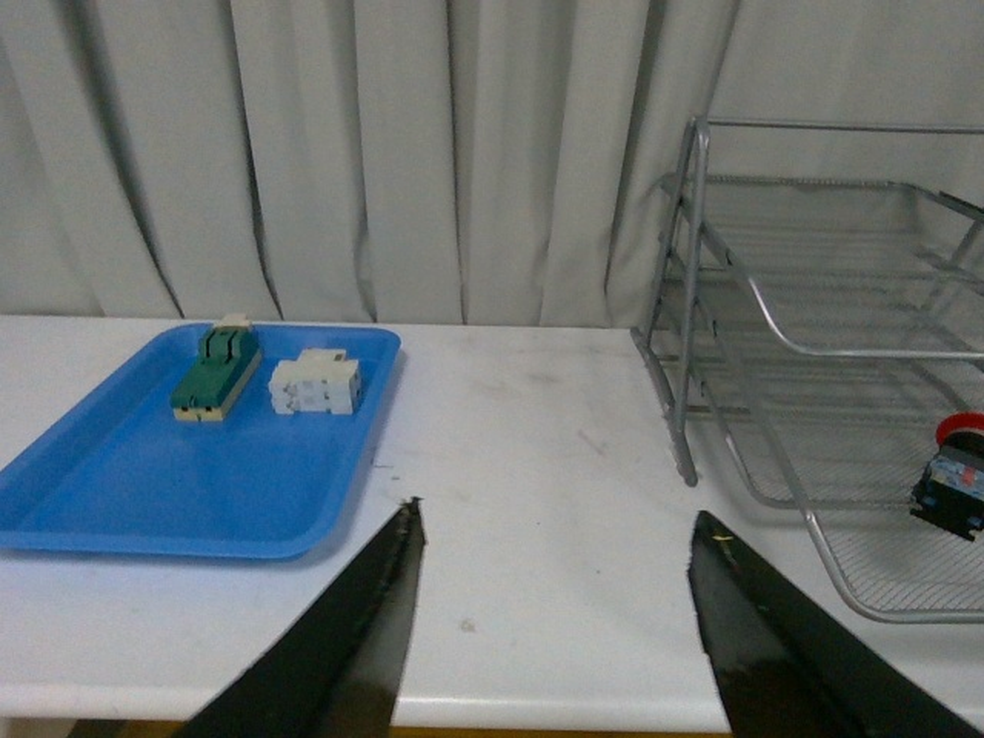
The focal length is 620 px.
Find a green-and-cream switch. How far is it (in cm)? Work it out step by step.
Pixel: (214, 374)
Edges: (196, 361), (243, 387)
Size in the image = sqrt((243 - 196)^2 + (387 - 361)^2) = 54 px
Physical size: about 5.3 cm
Distance from the camera = focal length * physical size / size in the image = 620 * 5.3 / 54 = 60.9 cm
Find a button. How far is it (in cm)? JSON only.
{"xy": [954, 480], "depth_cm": 33.2}
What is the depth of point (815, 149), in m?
0.612
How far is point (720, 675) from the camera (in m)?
0.088
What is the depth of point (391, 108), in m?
0.595
